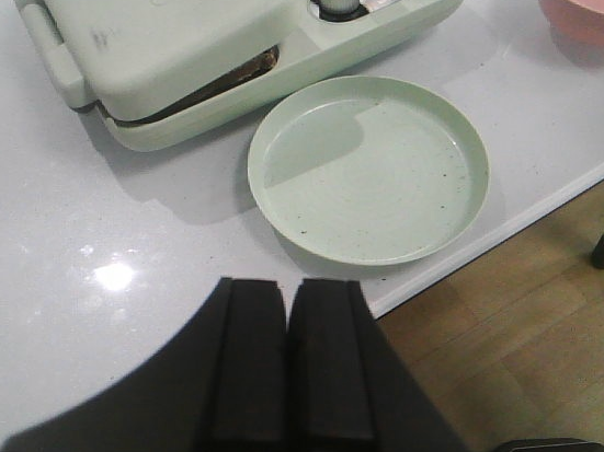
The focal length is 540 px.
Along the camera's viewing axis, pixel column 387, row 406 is 79 mm out.
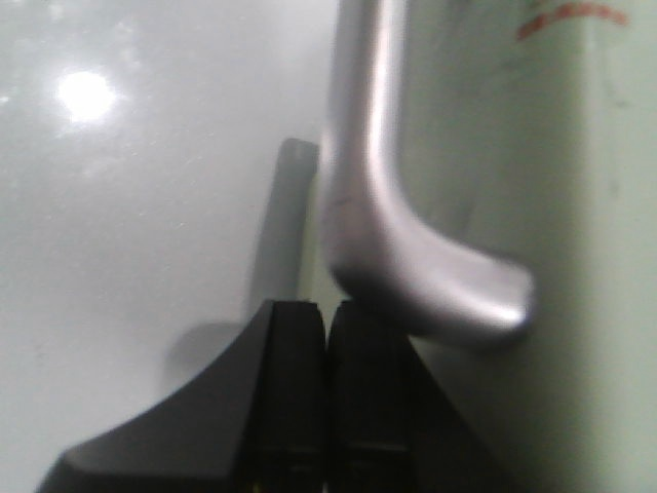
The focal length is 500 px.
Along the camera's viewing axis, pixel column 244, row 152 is 341 mm out.
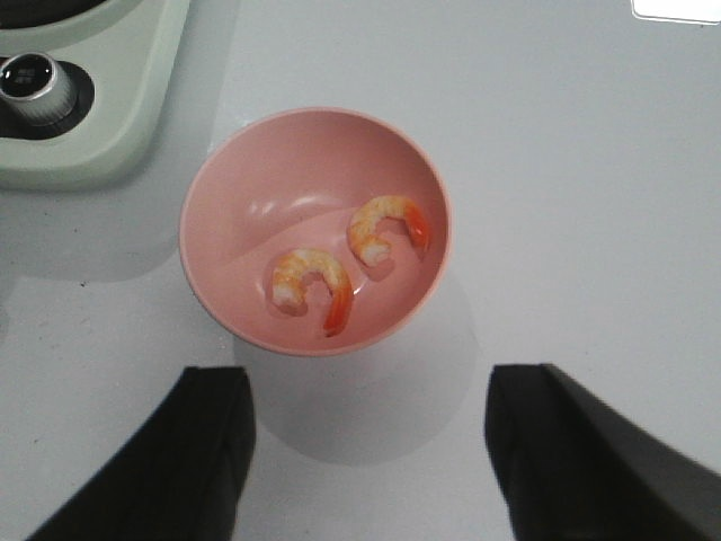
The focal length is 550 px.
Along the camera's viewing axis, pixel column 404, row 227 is 319 mm out.
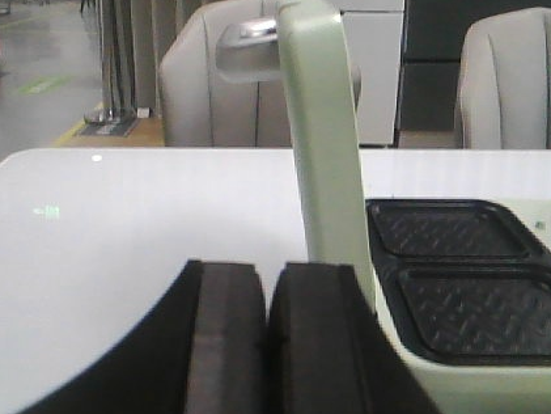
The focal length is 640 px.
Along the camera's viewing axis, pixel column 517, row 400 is 370 mm out.
